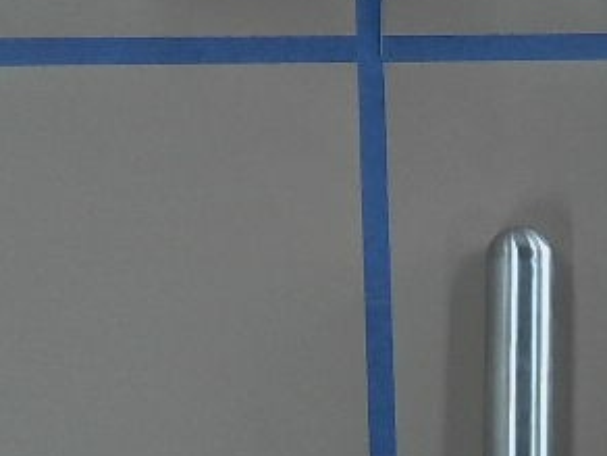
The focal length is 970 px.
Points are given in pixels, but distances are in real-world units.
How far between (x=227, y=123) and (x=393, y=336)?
3.82 inches

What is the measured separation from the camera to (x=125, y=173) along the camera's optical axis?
0.351 meters

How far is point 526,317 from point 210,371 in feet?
0.374

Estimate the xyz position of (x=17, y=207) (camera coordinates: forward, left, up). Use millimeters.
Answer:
(350, 99, 7)

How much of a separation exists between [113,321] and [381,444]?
0.344ft

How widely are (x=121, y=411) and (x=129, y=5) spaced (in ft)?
0.471

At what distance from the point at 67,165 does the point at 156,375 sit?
80 millimetres

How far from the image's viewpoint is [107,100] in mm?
351

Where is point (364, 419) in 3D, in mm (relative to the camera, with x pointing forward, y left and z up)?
(348, -22, -69)

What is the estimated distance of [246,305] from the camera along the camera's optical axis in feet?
1.146

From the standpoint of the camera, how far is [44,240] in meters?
0.350

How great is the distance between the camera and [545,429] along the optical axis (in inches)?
13.39

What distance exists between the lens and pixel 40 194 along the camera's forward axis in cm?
35.0

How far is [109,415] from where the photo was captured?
34.8cm

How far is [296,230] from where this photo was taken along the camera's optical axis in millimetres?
350

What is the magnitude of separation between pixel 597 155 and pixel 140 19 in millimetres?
173

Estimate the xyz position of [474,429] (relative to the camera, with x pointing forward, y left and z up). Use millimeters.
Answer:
(348, -63, -74)

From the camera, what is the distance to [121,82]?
352 mm
